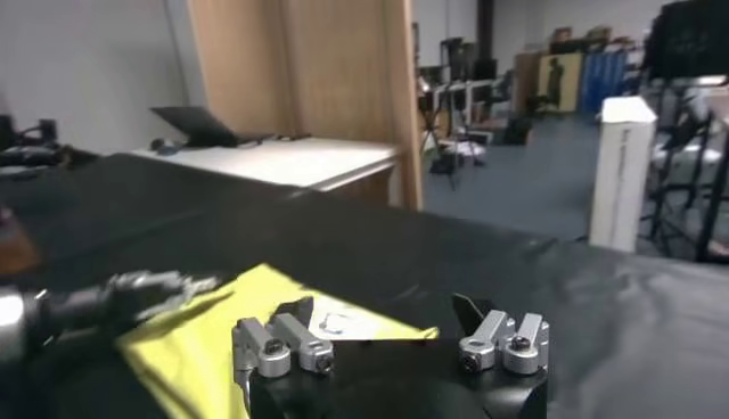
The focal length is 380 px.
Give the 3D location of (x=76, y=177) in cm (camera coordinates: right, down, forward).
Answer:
(-104.9, -13.9, 134.5)

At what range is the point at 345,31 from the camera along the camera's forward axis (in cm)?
165.4

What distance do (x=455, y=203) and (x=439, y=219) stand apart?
2482mm

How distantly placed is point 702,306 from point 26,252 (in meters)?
0.998

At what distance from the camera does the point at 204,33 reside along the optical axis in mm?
2004

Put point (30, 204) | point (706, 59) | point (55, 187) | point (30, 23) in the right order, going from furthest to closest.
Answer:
1. point (30, 23)
2. point (706, 59)
3. point (55, 187)
4. point (30, 204)

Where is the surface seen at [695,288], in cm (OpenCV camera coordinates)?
(39.0, 8.7, 43.9)

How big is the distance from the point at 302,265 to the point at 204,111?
50.46 inches

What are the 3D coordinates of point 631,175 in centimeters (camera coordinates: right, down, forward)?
(73.6, -10.9, 102.7)

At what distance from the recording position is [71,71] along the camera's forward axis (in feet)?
8.003

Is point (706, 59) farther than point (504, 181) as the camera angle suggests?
No

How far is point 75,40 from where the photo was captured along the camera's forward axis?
2.428m

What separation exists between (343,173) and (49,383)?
884mm

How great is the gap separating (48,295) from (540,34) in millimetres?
7633

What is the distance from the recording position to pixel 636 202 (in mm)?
1043

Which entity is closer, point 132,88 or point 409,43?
point 409,43

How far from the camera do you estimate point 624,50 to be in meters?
5.967

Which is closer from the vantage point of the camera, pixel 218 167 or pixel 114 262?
pixel 114 262

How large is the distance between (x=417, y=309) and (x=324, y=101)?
5.149 ft

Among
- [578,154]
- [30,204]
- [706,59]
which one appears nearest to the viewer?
[30,204]

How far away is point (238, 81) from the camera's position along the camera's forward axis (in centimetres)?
217.9

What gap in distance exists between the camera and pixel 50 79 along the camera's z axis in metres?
2.377

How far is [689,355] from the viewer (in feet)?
1.142
